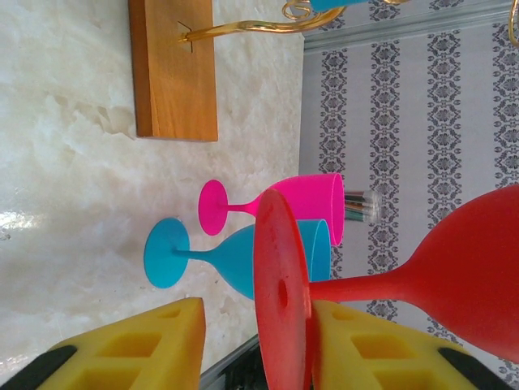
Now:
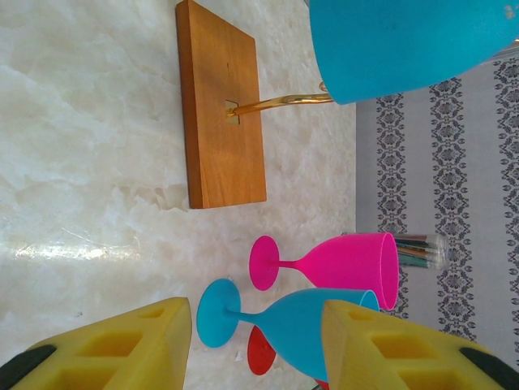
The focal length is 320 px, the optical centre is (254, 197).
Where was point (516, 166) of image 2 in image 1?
[439, 132]
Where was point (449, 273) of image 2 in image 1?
[379, 229]
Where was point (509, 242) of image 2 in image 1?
[430, 200]
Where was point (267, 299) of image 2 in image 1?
[216, 241]
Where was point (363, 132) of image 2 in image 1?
[308, 94]
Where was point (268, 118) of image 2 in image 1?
[220, 57]
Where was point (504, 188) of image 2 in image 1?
[429, 152]
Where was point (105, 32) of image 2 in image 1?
out of view
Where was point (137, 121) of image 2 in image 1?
[75, 22]
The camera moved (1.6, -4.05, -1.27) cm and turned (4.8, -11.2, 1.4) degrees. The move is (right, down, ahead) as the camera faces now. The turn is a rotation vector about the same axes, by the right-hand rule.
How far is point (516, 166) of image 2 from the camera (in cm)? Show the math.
In image 1: (439, 132)
Lens distortion: small
With the camera's turn undone = (439, 132) rotated by (-4.8, 11.2, -1.4) degrees = (529, 146)
Disparity in y = 146 - 166 = -20 px
Pixels from centre = 146 - 197 = -51 px
Depth = (focal length * move down - pixels from centre * move ahead) / disparity = (320 * (-4.05) - (-51) * (-1.27)) / (-20) = (-1296 - 64.77) / (-20) = -1360.77 / (-20) = 68.0 cm
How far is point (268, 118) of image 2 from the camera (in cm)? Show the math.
In image 1: (220, 57)
Lens distortion: small
With the camera's turn undone = (220, 57) rotated by (-4.8, 11.2, -1.4) degrees = (280, 88)
Disparity in y = 88 - 118 = -30 px
Pixels from centre = 88 - 197 = -109 px
Depth = (focal length * move down - pixels from centre * move ahead) / disparity = (320 * (-4.05) - (-109) * (-1.27)) / (-30) = (-1296 - 138.43) / (-30) = -1434.43 / (-30) = 47.8 cm
